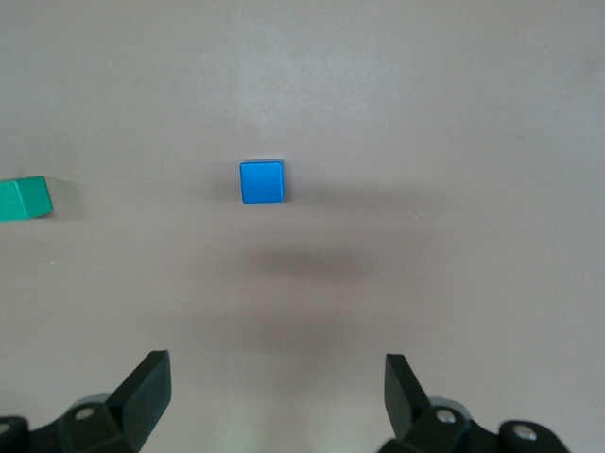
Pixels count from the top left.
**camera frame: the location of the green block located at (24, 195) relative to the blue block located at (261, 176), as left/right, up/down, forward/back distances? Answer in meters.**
0.298m left, 0.022m down, 0.009m forward

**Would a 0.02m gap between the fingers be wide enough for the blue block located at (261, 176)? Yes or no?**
no

